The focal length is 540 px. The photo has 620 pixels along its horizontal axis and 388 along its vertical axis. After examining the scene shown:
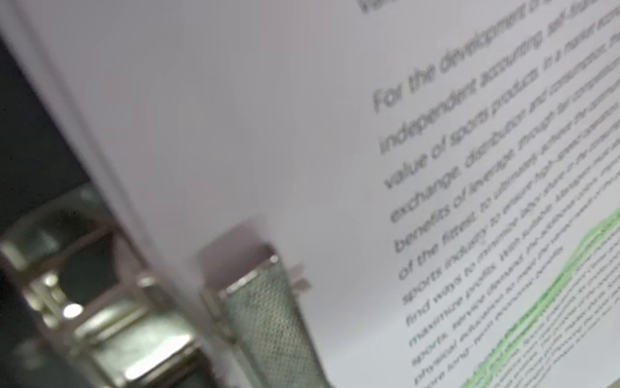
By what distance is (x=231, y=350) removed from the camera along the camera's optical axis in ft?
0.263

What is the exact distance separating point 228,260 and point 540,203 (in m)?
0.084

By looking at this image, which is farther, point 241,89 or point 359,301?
point 359,301

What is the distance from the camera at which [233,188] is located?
0.074m

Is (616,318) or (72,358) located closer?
(72,358)

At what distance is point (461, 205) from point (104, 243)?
66 mm

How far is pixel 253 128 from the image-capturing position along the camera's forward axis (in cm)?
7.2

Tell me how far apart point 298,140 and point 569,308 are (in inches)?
5.35

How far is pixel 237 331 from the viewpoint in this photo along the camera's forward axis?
0.253 ft

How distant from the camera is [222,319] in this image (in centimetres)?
7.7

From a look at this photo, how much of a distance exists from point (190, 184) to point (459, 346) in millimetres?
86

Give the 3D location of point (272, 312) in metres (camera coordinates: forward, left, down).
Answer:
(0.080, 0.005, 0.017)

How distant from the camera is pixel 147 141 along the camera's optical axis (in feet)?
0.215

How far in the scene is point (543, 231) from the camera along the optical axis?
132 millimetres

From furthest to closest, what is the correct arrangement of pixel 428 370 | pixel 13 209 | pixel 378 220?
1. pixel 428 370
2. pixel 378 220
3. pixel 13 209

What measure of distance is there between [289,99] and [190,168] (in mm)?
15

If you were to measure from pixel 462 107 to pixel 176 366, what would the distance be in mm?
60

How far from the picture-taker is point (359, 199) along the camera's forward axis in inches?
3.44

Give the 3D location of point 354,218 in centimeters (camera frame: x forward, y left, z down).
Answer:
(8.9, -0.8, 0.4)

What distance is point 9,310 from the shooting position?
0.213 ft

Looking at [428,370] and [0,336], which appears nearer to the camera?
[0,336]

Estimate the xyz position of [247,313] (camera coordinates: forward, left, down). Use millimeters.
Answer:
(78, 8, 16)

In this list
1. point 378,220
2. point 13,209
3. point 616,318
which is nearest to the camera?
point 13,209
